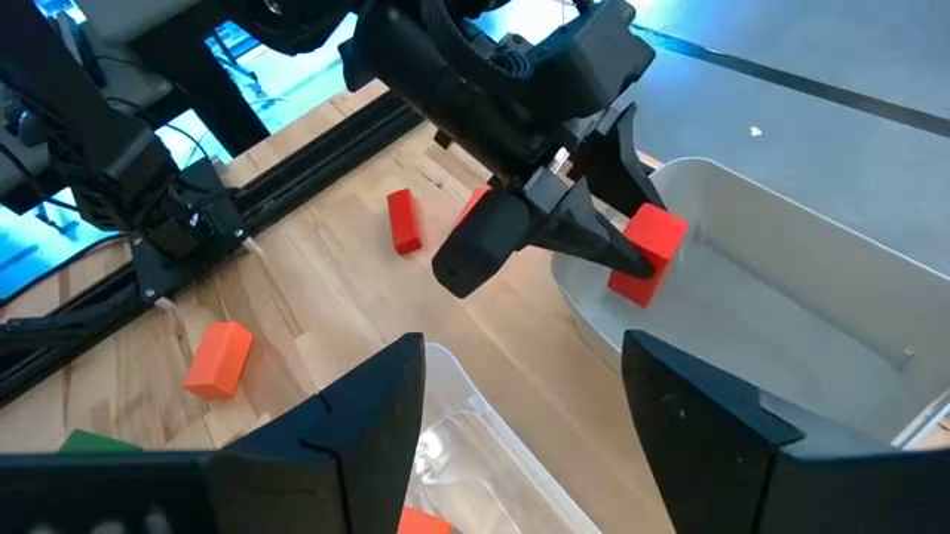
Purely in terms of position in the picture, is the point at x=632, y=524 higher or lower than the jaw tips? lower
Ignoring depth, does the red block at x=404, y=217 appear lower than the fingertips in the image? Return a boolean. false
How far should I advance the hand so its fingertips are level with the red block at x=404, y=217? 36.4 cm
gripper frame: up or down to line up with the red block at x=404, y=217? down
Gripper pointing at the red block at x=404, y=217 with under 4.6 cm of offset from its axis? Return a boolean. false
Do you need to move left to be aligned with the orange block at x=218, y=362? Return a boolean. true
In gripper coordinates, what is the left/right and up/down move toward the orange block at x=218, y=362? 23.5 cm left and 16.1 cm down
